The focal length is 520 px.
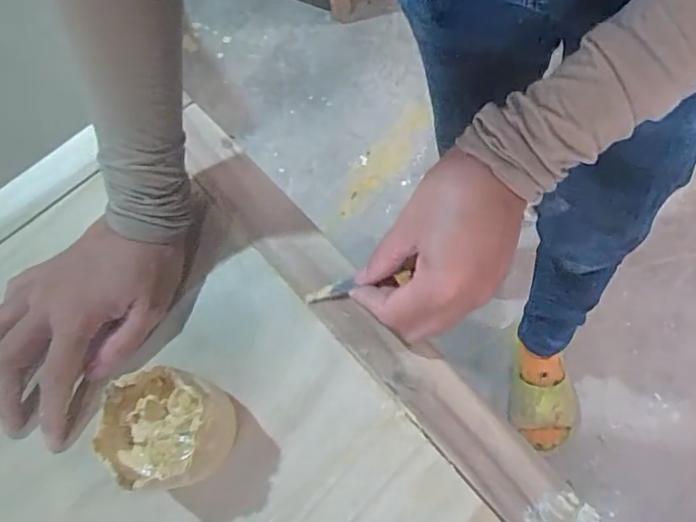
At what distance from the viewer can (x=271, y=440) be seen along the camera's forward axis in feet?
1.030

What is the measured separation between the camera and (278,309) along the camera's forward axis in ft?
1.124

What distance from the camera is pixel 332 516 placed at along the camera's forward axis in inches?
11.59

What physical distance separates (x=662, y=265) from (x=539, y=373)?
0.408 m

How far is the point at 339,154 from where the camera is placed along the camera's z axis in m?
1.259

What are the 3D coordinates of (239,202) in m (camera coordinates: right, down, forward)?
(-0.078, -0.042, 0.376)

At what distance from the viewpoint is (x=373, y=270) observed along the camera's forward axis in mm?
323

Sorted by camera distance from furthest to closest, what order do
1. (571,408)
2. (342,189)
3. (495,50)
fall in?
(342,189) → (571,408) → (495,50)

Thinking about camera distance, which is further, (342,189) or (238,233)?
(342,189)

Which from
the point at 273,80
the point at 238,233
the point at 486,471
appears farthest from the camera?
the point at 273,80

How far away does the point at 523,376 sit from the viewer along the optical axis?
95.3 cm

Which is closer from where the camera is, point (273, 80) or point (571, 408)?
point (571, 408)

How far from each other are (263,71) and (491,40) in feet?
2.971

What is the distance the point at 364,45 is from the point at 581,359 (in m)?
0.933

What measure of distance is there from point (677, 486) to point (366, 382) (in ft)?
2.933

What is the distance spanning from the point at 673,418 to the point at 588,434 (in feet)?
0.530

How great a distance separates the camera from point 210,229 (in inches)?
14.47

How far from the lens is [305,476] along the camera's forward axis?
304 mm

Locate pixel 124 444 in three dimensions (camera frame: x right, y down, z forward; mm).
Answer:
(-120, 99, 283)

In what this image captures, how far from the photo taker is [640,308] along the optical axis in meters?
1.049

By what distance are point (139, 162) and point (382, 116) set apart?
106.3 cm

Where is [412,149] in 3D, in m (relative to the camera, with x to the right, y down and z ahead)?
(0.155, -0.266, 1.245)

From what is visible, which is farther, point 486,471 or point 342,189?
point 342,189
